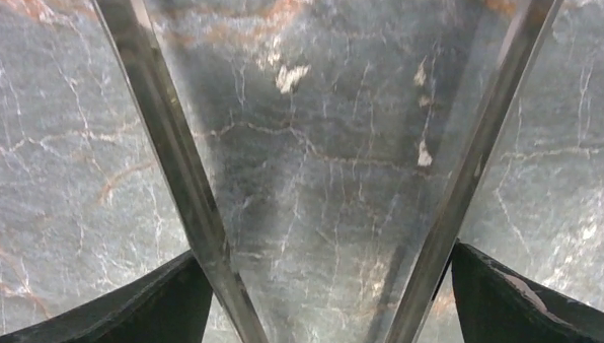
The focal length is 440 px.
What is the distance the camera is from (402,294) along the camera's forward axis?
0.153 meters

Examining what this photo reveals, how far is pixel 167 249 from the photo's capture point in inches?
6.10

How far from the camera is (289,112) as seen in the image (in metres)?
0.136

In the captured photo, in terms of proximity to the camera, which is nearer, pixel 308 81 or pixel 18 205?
pixel 308 81

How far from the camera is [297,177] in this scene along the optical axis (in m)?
0.142

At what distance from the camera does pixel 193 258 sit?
132 mm

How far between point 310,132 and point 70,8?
0.076 m

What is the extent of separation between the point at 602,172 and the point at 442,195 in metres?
0.051

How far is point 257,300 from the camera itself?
159 millimetres

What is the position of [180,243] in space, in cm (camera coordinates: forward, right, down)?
(15.4, -4.2, 2.5)

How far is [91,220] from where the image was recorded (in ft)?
0.505

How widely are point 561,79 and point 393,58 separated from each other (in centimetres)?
5.0

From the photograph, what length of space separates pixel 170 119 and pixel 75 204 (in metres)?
0.046

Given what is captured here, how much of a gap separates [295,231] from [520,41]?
0.297ft

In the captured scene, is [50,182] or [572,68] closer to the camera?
[572,68]

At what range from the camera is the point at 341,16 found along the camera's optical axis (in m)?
0.126

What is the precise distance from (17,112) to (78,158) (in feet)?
0.072

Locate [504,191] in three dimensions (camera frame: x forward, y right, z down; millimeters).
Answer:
(138, 66, 6)

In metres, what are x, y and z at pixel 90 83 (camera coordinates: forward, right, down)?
(0.139, -0.063, -0.026)

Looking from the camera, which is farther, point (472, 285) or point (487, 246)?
point (487, 246)

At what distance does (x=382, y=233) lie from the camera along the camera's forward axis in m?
0.146
